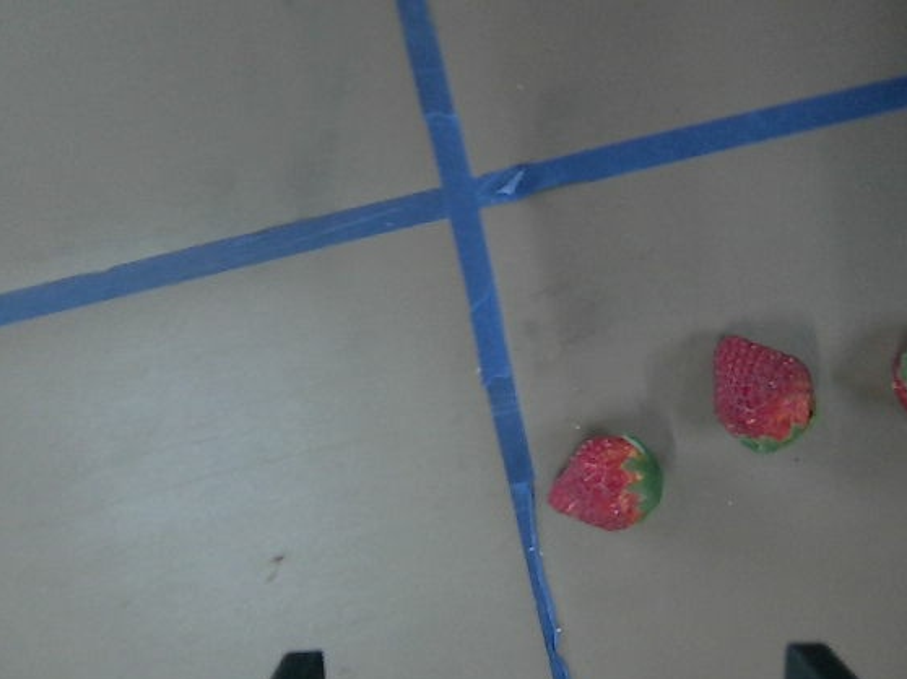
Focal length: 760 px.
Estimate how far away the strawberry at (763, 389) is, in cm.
24.4
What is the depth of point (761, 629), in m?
0.291
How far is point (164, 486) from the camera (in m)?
0.265
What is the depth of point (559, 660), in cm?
29.1
